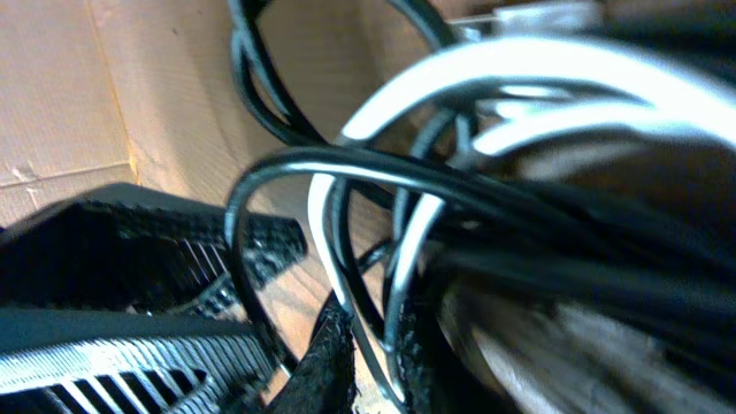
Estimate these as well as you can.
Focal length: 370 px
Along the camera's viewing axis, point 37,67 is 66 centimeters out.
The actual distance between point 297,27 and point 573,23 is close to 9 centimeters.
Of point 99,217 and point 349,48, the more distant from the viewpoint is point 99,217.
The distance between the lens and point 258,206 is 20 centimeters.
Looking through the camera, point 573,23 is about 6 centimeters away.
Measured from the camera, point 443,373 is 6 centimeters away.
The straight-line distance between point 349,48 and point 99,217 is 11 centimeters.
